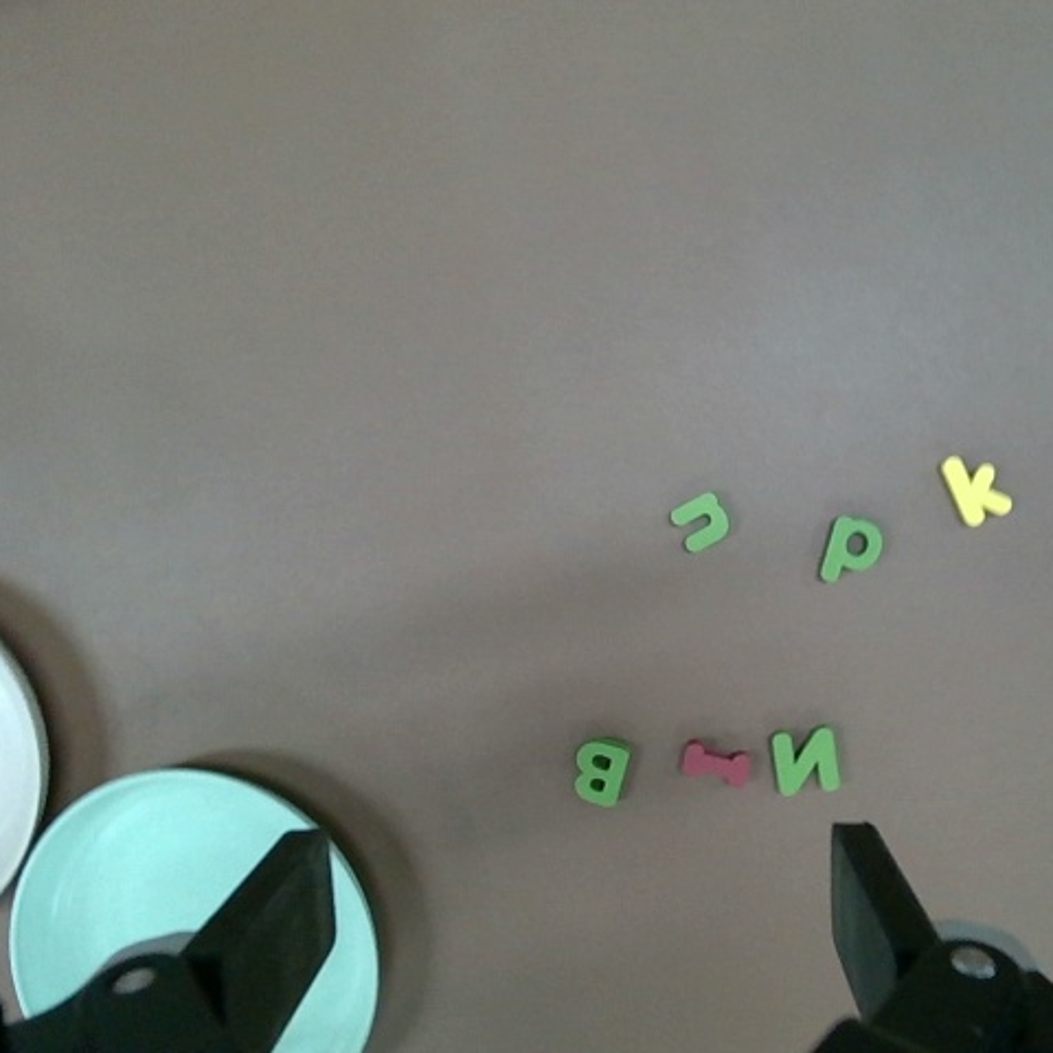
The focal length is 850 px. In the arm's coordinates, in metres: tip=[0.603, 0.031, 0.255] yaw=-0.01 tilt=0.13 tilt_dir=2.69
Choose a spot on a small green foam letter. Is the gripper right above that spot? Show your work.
Small green foam letter: at (841, 558)
Spot straight below the gripper: (672, 618)
Error right in the picture ≈ 0.082 m
Error up in the picture ≈ 0.031 m
Picture right, in the arm's axes = (cos(yaw), sin(yaw)) = (cos(-0.01), sin(-0.01)) = (1.000, -0.010)
Picture up, in the arm's axes = (-sin(yaw), cos(yaw)) = (0.010, 1.000)
Move = error right * picture right + error up * picture up = 0.082 * (1.000, -0.010) + 0.031 * (0.010, 1.000) = (0.082, 0.030) m
Target = tip + move = (0.603, 0.031) + (0.082, 0.030) = (0.685, 0.061) m
Distance to move = sqrt(0.082^2 + 0.030^2) = 0.087 m
Lined up (within 0.02 m)? 0.087 >= 0.02, so no
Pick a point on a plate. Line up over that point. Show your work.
Plate: at (148, 854)
Spot straight below the gripper: (672, 618)
Error right in the picture ≈ -0.281 m
Error up in the picture ≈ -0.128 m
Picture right, in the arm's axes = (cos(yaw), sin(yaw)) = (cos(-0.01), sin(-0.01)) = (1.000, -0.010)
Picture up, in the arm's axes = (-sin(yaw), cos(yaw)) = (0.010, 1.000)
Move = error right * picture right + error up * picture up = -0.281 * (1.000, -0.010) + (-0.128) * (0.010, 1.000) = (-0.282, -0.125) m
Target = tip + move = (0.603, 0.031) + (-0.282, -0.125) = (0.321, -0.094) m
Distance to move = sqrt((-0.282)^2 + (-0.125)^2) = 0.308 m
Lined up already (within 0.02 m)? 0.308 >= 0.02, so no
